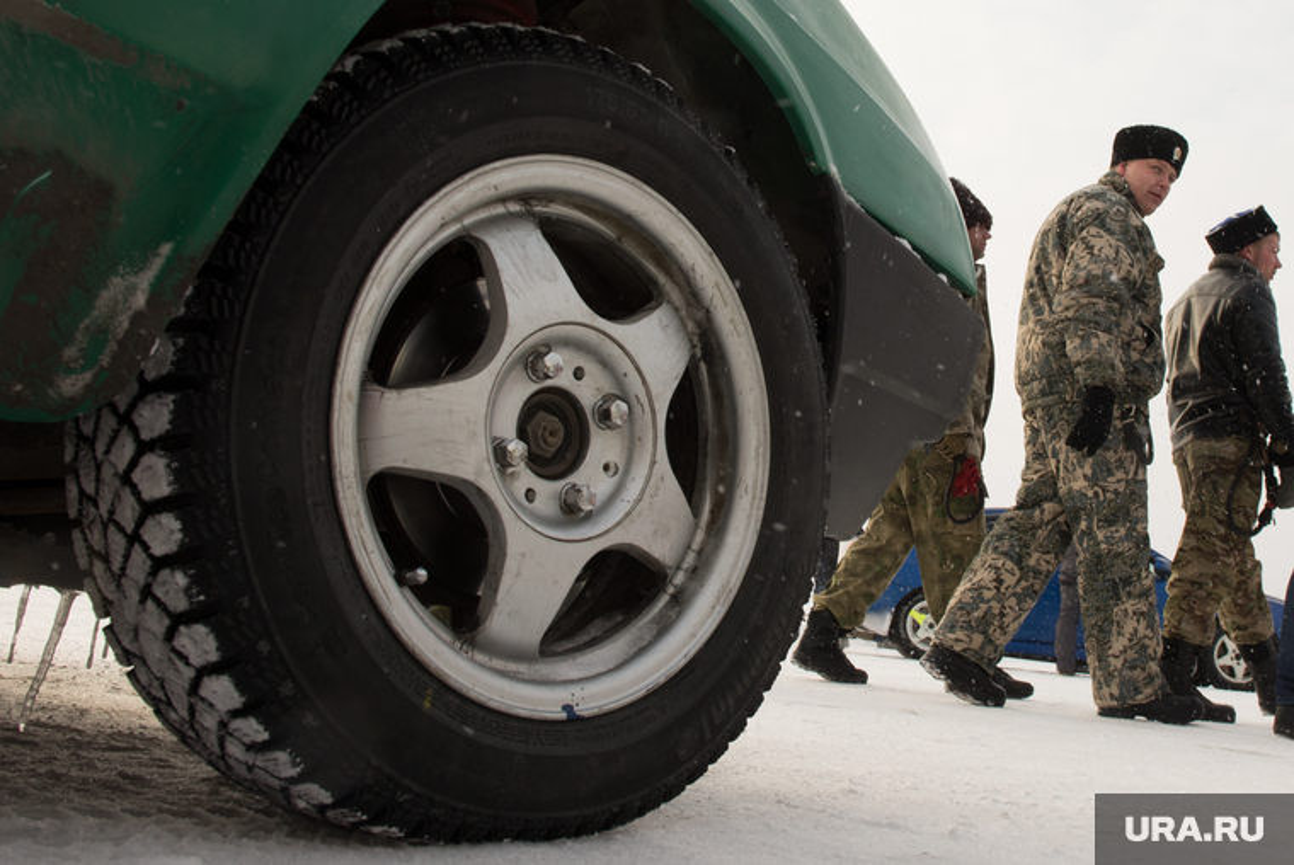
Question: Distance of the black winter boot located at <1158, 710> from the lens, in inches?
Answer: approx. 149.2in

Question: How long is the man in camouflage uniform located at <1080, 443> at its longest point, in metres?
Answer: approx. 1.767m

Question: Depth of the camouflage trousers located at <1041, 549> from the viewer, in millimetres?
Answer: approx. 4078mm

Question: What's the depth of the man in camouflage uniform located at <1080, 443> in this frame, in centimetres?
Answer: approx. 386.5cm

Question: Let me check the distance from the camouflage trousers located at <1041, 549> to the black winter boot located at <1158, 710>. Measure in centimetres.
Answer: approx. 58.2cm

